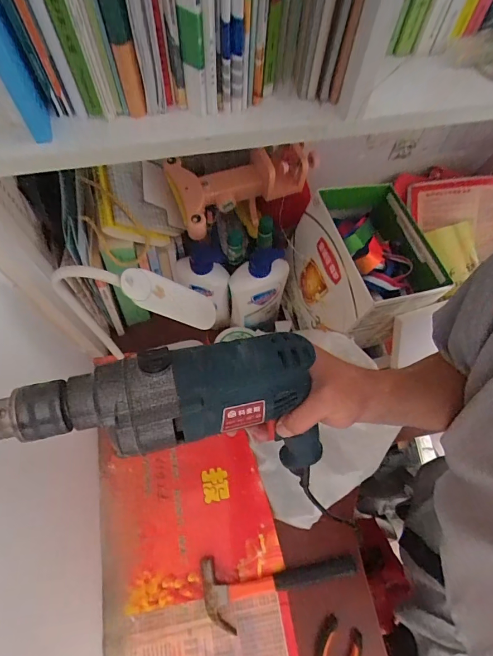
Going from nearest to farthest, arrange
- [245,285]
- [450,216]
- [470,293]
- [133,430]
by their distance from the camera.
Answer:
[133,430]
[470,293]
[245,285]
[450,216]

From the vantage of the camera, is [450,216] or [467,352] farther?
[450,216]

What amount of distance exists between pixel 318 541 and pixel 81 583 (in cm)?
37.0

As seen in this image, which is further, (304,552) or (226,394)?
(304,552)

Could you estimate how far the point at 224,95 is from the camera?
0.32 meters

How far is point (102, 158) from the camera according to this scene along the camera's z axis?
32.0 cm

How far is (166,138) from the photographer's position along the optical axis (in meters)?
0.32

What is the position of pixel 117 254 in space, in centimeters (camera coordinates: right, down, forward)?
(-19.1, -10.9, 56.4)

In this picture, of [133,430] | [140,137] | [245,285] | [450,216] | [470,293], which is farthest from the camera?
[450,216]

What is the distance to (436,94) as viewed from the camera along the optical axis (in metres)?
0.38

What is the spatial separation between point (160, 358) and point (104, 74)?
227 millimetres

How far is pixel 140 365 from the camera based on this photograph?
0.28 metres

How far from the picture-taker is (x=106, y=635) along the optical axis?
1.838ft

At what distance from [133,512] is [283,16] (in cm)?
67.2

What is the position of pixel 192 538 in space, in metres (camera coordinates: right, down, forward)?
(-0.088, 0.345, 0.619)

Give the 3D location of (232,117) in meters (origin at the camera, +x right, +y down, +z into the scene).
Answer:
(-0.012, -0.185, 0.333)

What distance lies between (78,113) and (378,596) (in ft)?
3.29

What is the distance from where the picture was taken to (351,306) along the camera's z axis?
0.54 m

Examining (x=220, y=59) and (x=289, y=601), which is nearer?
(x=220, y=59)

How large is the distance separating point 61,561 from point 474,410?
1.965 feet

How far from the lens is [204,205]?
0.60m

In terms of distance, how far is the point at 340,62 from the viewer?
31.0cm

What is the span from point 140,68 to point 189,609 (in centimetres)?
69.9
